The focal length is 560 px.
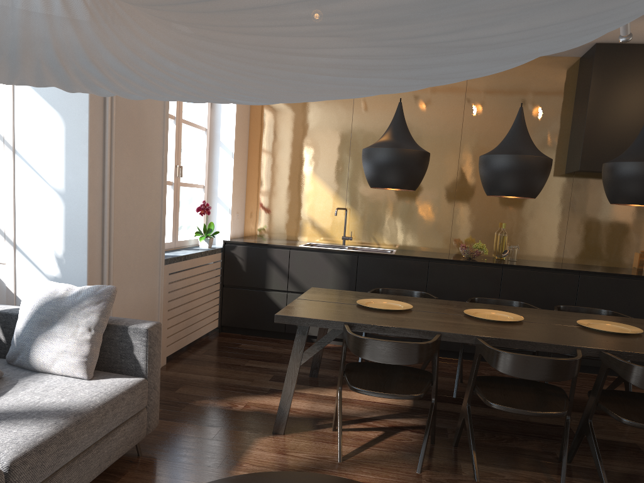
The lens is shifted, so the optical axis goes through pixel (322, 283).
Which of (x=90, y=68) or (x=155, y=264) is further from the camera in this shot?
(x=155, y=264)

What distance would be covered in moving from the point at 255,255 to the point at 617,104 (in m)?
3.38

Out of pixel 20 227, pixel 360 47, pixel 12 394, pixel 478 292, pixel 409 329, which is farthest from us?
pixel 478 292

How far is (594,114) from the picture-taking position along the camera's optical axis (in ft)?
15.5

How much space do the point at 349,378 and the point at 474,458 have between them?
29.2 inches

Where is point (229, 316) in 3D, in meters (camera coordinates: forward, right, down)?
(5.28, -0.87, 0.32)

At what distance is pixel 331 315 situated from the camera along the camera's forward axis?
3.13 meters

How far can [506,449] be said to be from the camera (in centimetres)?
314

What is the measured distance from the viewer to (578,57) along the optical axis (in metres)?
5.12

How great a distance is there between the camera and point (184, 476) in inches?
102

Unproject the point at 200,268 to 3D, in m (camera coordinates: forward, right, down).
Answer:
(4.75, -1.03, -0.12)

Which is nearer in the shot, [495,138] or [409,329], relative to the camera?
[409,329]

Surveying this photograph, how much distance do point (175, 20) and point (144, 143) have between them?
11.0 ft

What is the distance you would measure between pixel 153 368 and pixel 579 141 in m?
4.11

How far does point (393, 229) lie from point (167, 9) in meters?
5.23

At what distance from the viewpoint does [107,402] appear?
2.37 m

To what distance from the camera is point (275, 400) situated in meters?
3.64

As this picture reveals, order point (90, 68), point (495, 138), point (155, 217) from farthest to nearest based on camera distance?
1. point (495, 138)
2. point (155, 217)
3. point (90, 68)

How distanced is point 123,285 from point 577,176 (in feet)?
13.7

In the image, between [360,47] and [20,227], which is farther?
[20,227]

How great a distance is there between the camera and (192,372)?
4.09 metres

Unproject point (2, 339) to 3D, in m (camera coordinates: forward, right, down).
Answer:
(2.81, -1.62, 0.29)

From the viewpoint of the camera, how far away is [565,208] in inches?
209
